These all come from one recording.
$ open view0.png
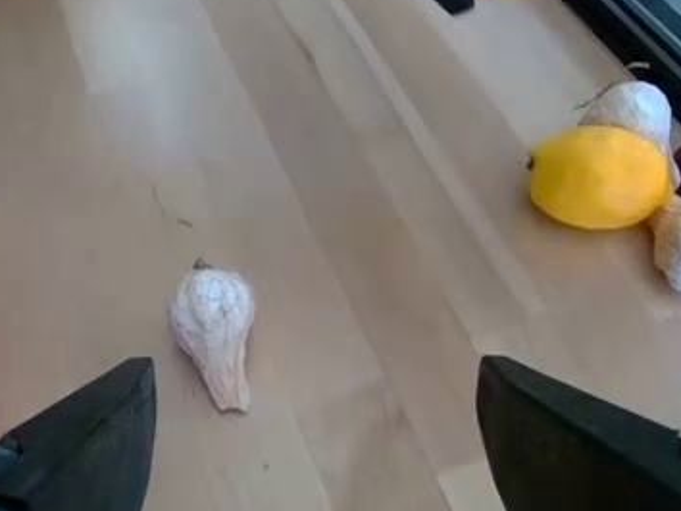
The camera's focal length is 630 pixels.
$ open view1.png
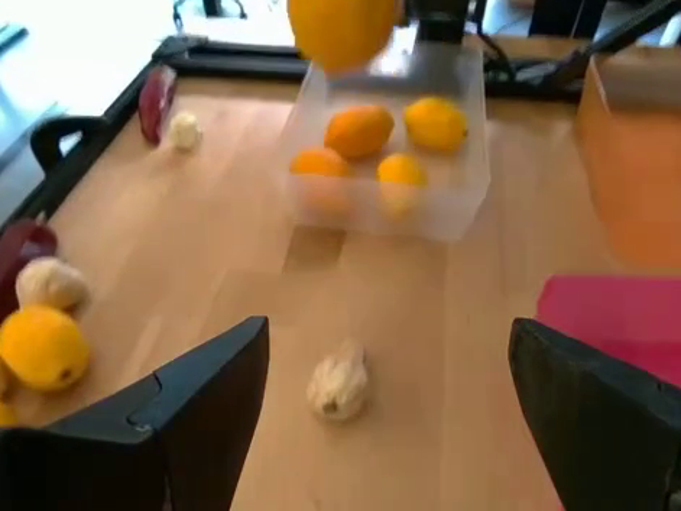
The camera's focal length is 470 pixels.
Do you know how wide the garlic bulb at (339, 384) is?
roughly 3.9 centimetres
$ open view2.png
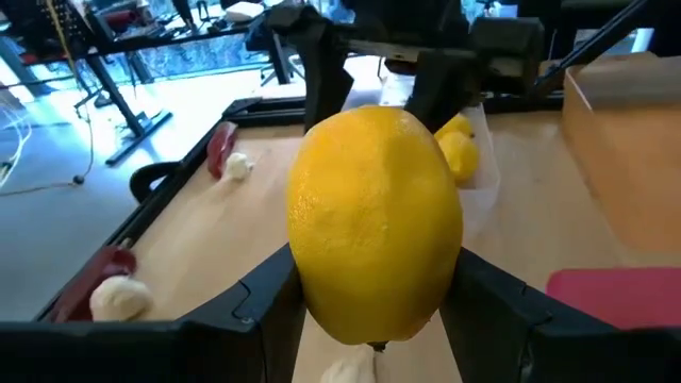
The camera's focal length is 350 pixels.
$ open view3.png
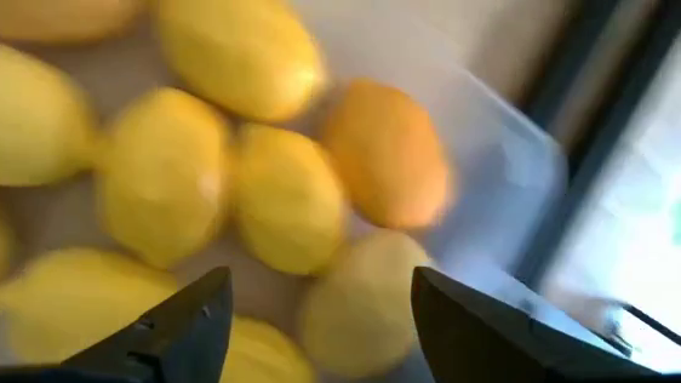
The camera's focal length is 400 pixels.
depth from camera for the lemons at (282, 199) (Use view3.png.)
Approximately 16.6 centimetres.
